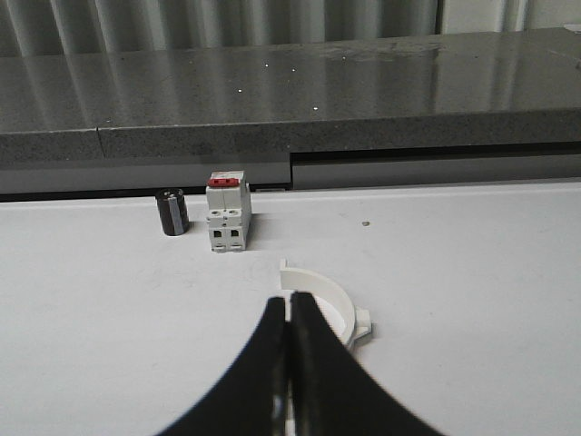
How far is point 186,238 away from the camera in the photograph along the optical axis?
49.3cm

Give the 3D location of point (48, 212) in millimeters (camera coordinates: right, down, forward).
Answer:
(-301, 6, 568)

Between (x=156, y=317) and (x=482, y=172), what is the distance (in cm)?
42.0

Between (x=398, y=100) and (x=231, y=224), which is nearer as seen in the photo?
(x=231, y=224)

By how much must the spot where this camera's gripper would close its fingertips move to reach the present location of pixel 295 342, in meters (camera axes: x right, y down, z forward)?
(-0.001, -0.005, -0.026)

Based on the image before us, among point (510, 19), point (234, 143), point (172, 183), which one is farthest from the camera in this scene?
point (510, 19)

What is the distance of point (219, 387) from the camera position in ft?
0.242

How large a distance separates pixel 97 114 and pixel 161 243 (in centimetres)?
22.0

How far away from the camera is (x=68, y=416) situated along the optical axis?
30.3 centimetres

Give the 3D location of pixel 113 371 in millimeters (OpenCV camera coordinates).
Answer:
(-129, 121, 335)

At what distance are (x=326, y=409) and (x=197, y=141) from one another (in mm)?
497

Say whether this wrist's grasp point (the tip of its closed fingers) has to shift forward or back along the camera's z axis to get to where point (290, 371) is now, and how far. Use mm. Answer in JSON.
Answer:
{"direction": "back", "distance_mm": 23}

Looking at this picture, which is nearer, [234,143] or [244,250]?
[244,250]

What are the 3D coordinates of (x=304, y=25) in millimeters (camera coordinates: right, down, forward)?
(38, -404, 1002)

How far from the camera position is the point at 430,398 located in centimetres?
29.7

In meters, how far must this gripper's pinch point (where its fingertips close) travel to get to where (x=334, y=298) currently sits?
0.265

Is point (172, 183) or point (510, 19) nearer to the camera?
point (172, 183)

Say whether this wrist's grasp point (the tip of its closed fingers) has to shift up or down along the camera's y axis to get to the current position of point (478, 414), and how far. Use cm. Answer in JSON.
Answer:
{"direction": "down", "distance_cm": 9.9}

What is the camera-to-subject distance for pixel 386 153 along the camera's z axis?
0.560 metres

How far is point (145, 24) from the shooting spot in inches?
40.35

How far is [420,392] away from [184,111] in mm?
437

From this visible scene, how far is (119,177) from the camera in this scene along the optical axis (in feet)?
1.910

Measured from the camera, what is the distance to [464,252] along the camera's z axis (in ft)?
1.440

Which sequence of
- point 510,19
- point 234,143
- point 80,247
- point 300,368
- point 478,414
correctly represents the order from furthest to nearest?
point 510,19 > point 234,143 > point 80,247 > point 478,414 > point 300,368

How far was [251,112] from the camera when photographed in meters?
0.562

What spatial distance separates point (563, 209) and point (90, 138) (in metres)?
0.549

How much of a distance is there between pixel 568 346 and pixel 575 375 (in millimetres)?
28
